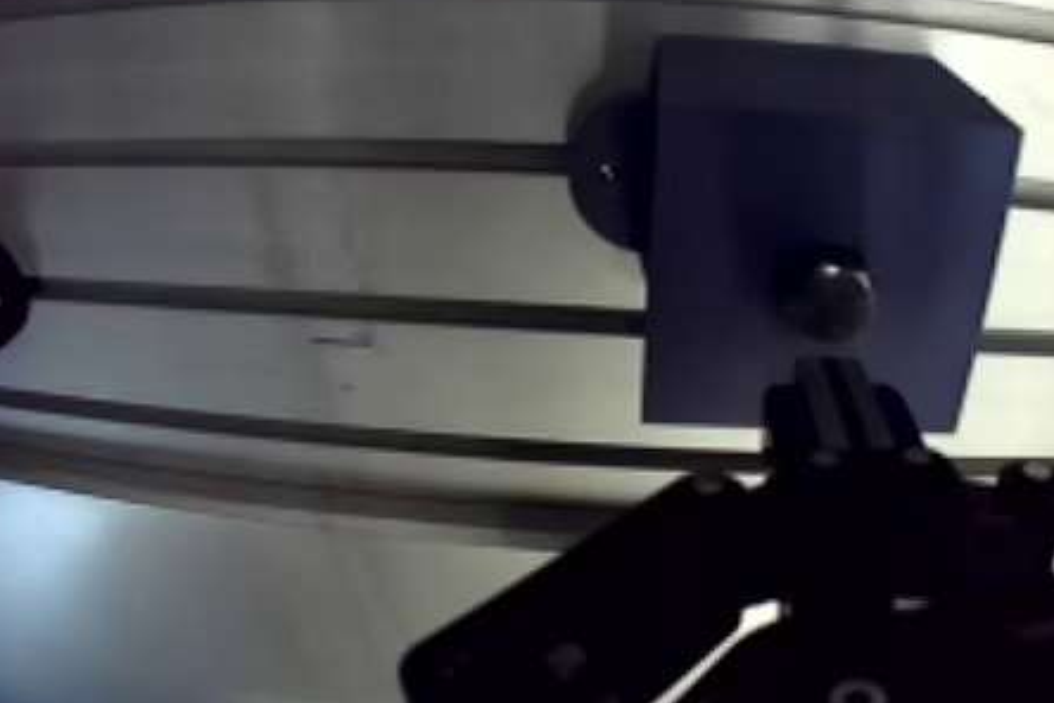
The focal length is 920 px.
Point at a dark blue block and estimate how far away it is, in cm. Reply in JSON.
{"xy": [829, 146], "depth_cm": 17.6}
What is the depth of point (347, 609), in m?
0.316
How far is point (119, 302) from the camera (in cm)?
27.2
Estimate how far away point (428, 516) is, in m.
0.303
